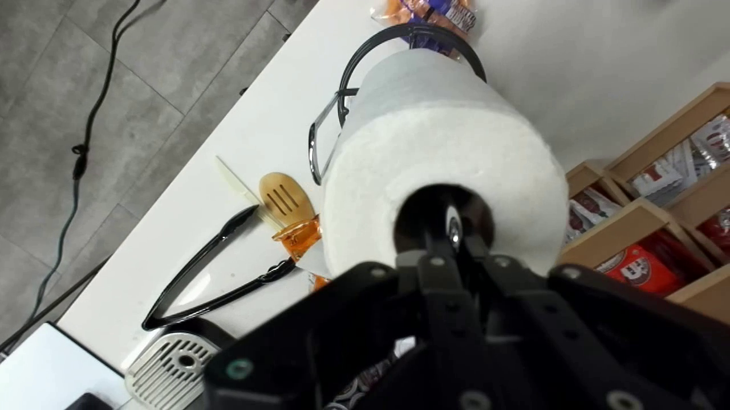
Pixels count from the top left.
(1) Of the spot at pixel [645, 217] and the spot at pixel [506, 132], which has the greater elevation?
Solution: It's the spot at pixel [506, 132].
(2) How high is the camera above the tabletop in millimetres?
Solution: It's 551mm up.
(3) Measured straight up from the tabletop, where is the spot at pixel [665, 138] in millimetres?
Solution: It's 25mm up.
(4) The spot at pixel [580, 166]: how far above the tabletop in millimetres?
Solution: Its height is 0mm.
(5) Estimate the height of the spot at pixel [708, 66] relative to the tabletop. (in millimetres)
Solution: Its height is 0mm.
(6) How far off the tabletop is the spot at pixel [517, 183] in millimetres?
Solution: Its height is 393mm.
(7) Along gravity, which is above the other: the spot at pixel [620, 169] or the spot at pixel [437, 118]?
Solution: The spot at pixel [437, 118] is higher.
